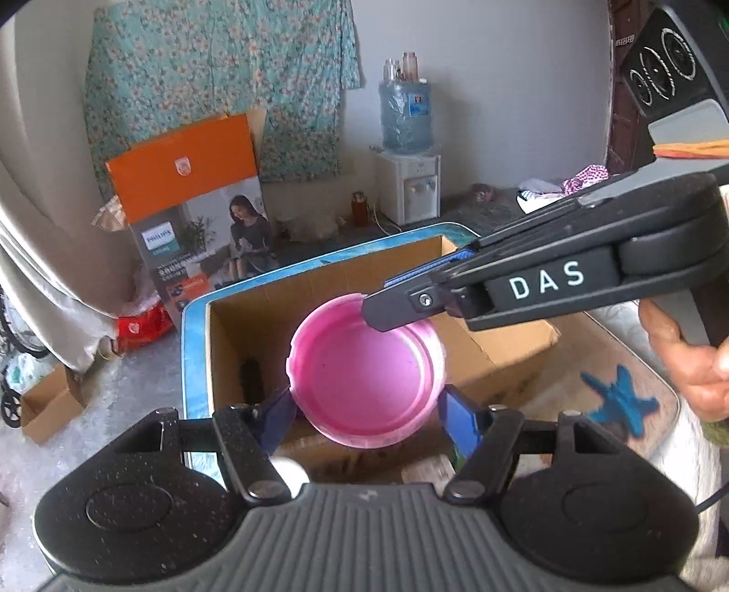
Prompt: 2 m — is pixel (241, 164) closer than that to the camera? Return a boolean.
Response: true

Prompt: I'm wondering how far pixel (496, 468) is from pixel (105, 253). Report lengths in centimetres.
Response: 159.5

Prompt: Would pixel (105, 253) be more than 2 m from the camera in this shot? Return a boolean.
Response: false

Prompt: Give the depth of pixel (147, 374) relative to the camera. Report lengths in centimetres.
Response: 107.9

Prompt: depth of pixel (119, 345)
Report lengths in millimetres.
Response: 1122

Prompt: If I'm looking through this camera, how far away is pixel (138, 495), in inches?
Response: 2.0

